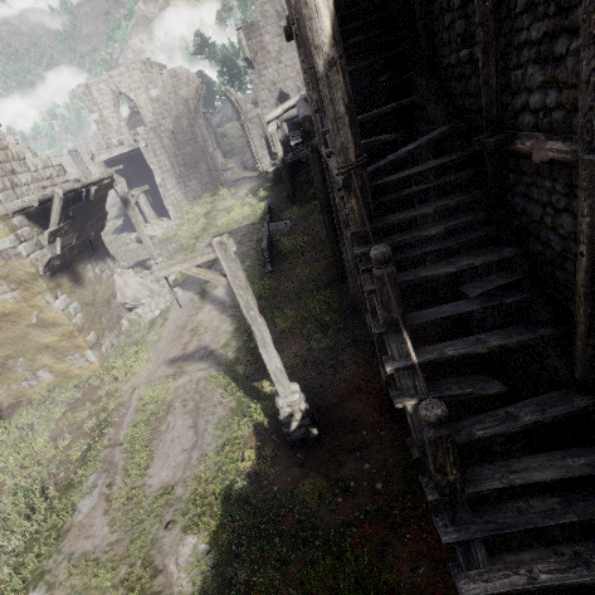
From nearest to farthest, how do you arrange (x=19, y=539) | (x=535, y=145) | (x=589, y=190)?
1. (x=589, y=190)
2. (x=535, y=145)
3. (x=19, y=539)

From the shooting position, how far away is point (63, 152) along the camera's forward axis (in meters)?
37.2

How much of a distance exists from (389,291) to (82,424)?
1159 cm

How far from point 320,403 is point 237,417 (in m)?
2.25

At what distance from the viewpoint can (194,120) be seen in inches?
1347

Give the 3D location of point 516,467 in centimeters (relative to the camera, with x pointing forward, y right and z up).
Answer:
(464, 259, -202)

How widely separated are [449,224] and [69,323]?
1343cm

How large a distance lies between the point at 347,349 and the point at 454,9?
7533mm

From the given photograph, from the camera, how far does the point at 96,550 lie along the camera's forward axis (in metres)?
7.81

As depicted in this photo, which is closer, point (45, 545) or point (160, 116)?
point (45, 545)

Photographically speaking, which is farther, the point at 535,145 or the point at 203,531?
the point at 203,531

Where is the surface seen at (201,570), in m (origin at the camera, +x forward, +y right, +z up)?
(6.77, -1.71, -4.90)

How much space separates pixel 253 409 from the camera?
32.7 ft

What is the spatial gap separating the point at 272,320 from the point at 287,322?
0.61 m

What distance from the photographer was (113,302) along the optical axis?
18.0 metres

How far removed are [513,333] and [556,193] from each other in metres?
1.81

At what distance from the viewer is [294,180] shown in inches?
1181

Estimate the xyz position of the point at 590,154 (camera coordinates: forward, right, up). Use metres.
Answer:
(3.84, 2.67, 1.28)

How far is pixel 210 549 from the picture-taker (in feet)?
23.0

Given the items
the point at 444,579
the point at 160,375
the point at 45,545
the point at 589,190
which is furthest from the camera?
the point at 160,375

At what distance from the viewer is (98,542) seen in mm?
7961

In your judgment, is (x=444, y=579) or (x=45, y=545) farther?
(x=45, y=545)

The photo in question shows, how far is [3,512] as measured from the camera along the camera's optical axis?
10.4 metres
